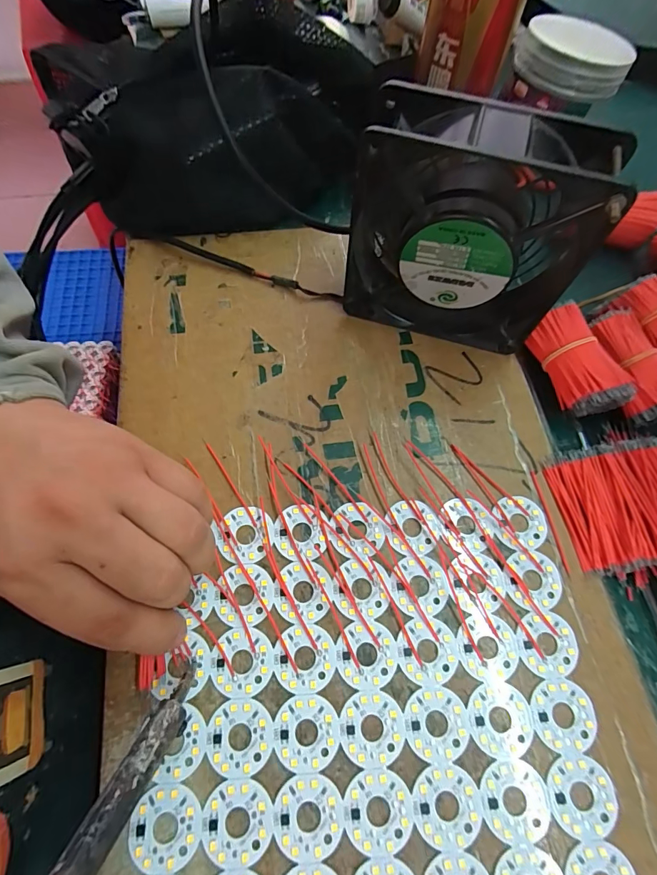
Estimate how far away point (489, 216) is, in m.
0.21
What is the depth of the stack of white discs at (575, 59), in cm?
31.4
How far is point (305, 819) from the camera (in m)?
0.17
